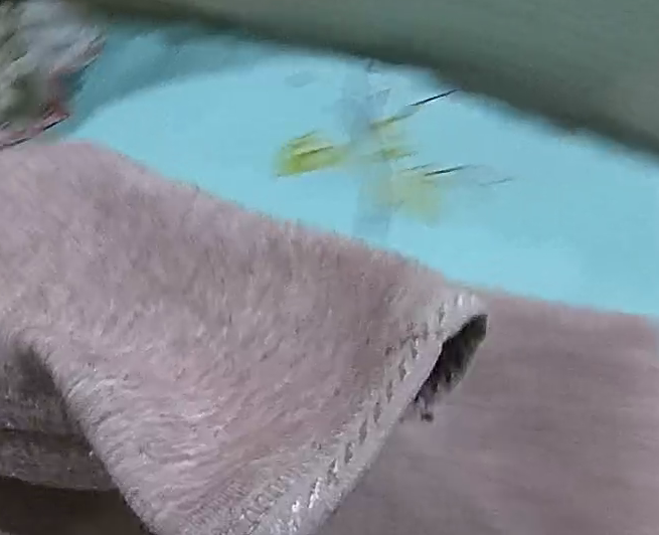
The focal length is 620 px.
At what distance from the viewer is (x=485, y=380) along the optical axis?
0.583 feet

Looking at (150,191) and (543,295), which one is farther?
(543,295)

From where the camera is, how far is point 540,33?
279mm

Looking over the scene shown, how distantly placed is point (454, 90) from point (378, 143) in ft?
0.205

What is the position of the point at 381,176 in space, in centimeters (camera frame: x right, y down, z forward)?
(2.2, -3.7, 25.2)

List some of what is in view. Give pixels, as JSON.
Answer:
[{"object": "pink sleeve", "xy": [197, 340]}]

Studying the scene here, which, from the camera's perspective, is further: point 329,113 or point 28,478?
point 329,113

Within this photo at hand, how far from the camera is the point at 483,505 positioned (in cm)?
15.8

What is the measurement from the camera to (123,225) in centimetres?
16.4

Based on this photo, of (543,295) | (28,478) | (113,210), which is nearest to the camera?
(28,478)

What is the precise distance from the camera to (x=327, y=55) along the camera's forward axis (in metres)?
0.295

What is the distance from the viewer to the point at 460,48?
294 mm

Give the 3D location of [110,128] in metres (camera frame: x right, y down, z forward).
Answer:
(-0.096, -0.064, 0.262)

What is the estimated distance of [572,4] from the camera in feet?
0.874

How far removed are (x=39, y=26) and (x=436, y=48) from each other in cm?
19.8

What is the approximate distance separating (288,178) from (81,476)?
0.494ft

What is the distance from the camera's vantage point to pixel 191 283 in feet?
0.508

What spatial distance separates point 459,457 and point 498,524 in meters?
0.022
